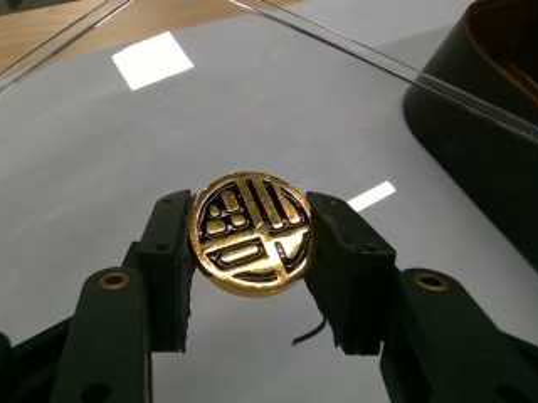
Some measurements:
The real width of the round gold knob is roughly 28 millimeters.
